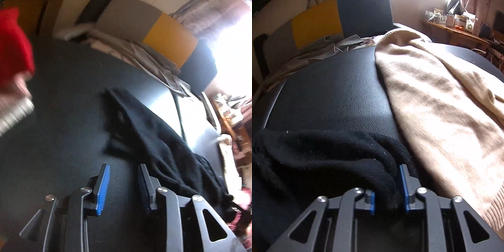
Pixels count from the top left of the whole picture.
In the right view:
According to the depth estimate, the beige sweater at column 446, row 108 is 13.7 centimetres from the camera.
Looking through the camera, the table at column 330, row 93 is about 22.6 centimetres away.
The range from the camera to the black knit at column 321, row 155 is 11.7 centimetres.
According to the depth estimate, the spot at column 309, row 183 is 11.8 centimetres from the camera.
